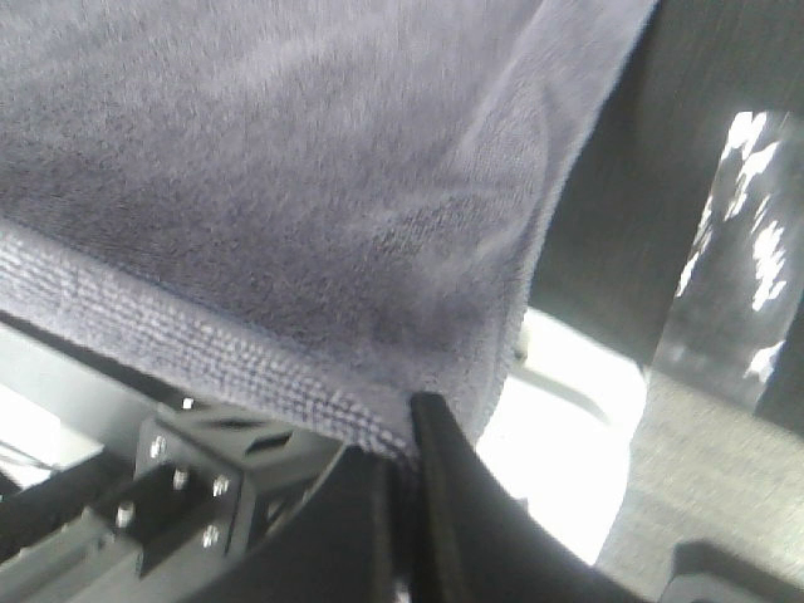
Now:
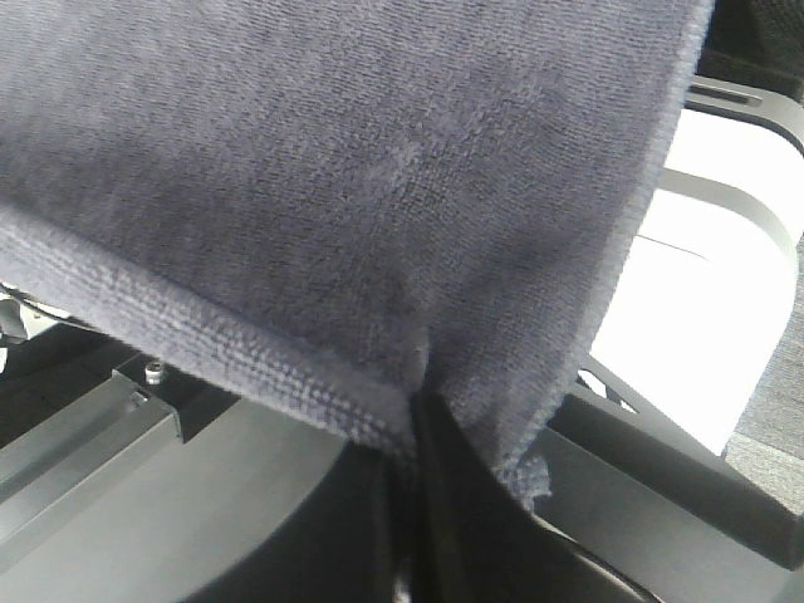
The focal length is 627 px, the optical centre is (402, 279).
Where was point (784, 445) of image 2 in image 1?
out of view
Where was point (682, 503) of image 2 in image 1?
out of view
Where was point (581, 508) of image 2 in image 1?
out of view
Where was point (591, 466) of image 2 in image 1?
out of view
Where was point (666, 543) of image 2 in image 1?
out of view
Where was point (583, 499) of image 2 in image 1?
out of view
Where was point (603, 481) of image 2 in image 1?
out of view
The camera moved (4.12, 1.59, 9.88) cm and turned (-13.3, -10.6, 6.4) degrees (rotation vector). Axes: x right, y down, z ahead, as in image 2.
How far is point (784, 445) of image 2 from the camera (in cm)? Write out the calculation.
Match in image 1: out of view, so can't triangulate
Depth ≈ 112.8 cm
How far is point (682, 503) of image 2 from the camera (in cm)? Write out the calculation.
Match in image 1: out of view, so can't triangulate
Depth ≈ 23.9 cm
